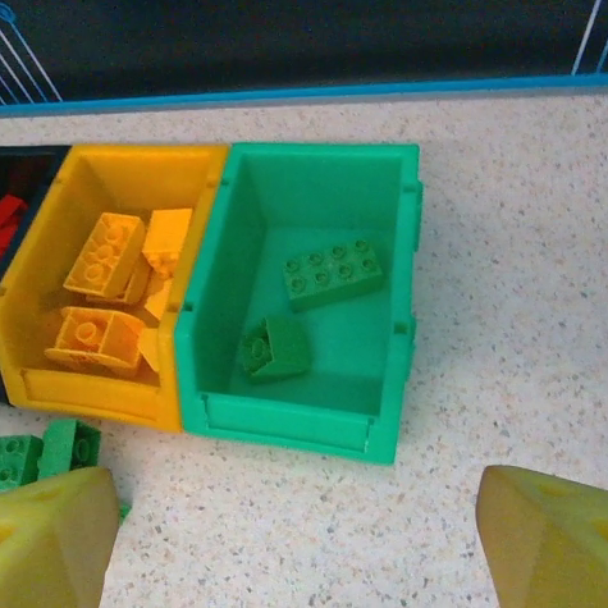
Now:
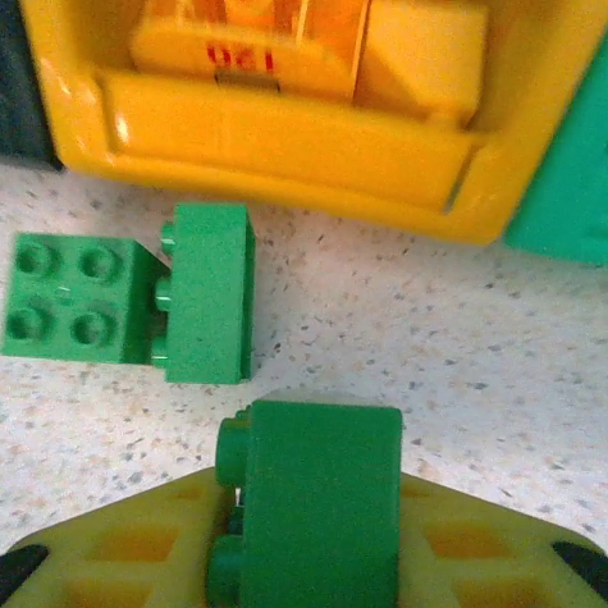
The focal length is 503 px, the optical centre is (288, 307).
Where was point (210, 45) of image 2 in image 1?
[71, 355]
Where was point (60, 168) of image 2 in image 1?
[12, 406]
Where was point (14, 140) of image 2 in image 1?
out of view
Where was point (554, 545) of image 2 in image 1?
on the gripper
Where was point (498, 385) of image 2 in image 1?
[210, 507]
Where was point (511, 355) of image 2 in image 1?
[218, 490]
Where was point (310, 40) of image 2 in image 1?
[103, 353]
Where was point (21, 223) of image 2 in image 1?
[3, 429]
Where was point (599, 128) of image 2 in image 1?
[189, 385]
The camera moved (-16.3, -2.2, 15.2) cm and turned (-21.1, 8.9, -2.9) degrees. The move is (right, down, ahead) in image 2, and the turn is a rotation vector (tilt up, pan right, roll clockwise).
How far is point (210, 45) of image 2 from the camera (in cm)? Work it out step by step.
Same point in image 1: (71, 355)
Lens distortion: small
Without the rotation = (71, 355) rotated by (21.1, -8.9, 2.9) degrees = (-39, 147)
Shift in x = -39 - 210 = -249 px
Pixels from centre = -39 - 288 = -327 px
Depth = (focal length × move right - pixels from centre × move ahead) / shift = (503 × (-16.3) - (-327) × 15.2) / (-249) = (-8198.9 - (-4970.4)) / (-249) = -3228.5 / (-249) = 13.0 cm
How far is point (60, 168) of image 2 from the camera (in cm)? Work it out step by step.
Same point in image 1: (12, 406)
Lens distortion: small
Without the rotation = (12, 406) rotated by (21.1, -8.9, 2.9) degrees = (-101, 201)
Shift in x = -101 - 60 = -161 px
Pixels from centre = -101 - 288 = -389 px
Depth = (focal length × move right - pixels from centre × move ahead) / shift = (503 × (-16.3) - (-389) × 15.2) / (-161) = (-8198.9 - (-5912.8)) / (-161) = -2286.1 / (-161) = 14.2 cm
